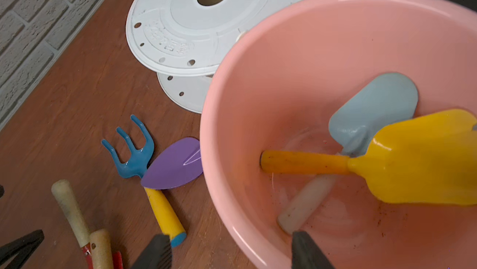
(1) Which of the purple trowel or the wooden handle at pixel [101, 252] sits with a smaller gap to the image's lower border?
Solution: the wooden handle
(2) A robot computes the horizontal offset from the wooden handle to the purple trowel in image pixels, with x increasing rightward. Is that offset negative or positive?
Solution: positive
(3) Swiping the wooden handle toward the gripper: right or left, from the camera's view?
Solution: right
